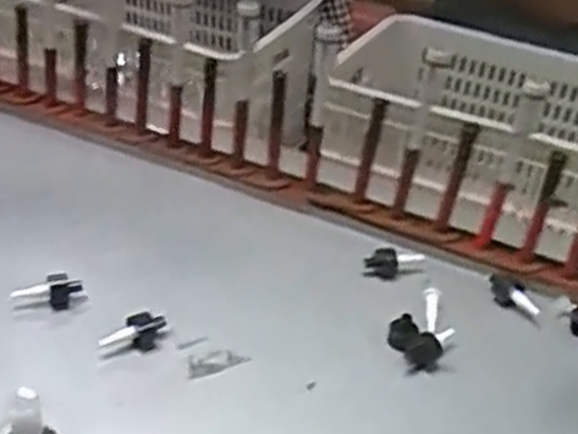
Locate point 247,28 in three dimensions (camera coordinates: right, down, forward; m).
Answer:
(-0.048, -0.216, 0.984)

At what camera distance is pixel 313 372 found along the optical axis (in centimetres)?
83.1

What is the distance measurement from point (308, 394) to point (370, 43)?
0.61 m

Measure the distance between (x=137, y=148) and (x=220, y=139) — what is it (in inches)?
5.84

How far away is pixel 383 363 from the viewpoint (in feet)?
2.78

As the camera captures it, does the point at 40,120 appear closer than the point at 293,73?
Yes

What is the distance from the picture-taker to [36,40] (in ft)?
4.23

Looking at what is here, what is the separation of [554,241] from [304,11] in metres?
0.49

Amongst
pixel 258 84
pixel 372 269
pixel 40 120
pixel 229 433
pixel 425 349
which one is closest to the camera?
pixel 229 433

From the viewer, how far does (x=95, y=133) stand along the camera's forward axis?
1097mm

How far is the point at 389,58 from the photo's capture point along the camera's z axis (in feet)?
4.18

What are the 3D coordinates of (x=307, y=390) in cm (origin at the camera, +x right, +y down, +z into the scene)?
(1.7, 16.3, 81.7)

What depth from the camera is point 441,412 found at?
2.647ft

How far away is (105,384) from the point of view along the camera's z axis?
31.49 inches

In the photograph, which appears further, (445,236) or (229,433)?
(445,236)

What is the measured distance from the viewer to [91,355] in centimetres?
81.6

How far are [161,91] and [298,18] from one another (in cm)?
23.2

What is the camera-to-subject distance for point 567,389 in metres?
0.84

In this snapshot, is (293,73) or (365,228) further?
(293,73)

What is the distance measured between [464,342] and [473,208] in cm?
30.9

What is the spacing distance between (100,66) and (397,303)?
51.0cm

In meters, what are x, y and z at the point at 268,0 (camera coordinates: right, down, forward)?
(-0.033, -0.343, 1.362)

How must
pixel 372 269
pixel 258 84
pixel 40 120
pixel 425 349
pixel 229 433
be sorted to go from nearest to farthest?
pixel 229 433 → pixel 425 349 → pixel 372 269 → pixel 40 120 → pixel 258 84
